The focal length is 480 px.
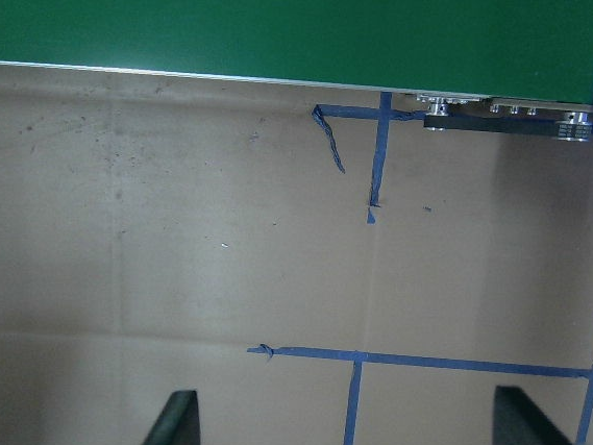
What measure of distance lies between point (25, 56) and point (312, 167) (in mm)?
247

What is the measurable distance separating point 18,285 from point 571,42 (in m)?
0.540

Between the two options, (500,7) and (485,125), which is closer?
(500,7)

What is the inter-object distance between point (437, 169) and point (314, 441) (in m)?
0.309

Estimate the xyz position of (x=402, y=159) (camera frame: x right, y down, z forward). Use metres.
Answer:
(0.098, -0.058, 0.446)

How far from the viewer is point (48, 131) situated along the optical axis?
459 mm

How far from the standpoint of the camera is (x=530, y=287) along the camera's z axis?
0.464 m

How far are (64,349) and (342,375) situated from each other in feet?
0.946

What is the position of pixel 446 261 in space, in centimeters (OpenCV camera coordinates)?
(14.4, 3.7, 46.3)

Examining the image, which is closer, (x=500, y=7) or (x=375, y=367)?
(x=500, y=7)

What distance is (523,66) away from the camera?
1.167 feet

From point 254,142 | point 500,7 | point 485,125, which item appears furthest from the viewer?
point 254,142

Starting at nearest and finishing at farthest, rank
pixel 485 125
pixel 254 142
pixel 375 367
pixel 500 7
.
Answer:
pixel 500 7
pixel 485 125
pixel 254 142
pixel 375 367

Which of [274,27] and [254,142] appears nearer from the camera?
[274,27]

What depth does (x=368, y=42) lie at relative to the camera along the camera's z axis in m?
0.360

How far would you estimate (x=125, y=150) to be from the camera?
0.459 m

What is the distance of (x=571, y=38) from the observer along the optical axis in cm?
35.1

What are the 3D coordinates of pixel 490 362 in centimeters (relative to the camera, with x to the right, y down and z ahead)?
(19.5, 14.0, 48.2)

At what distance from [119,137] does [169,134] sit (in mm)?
47

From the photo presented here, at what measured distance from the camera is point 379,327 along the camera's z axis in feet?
1.578

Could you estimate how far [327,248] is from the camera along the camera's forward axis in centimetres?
46.7

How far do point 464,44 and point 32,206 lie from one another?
1.360ft

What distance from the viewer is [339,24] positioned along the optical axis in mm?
359
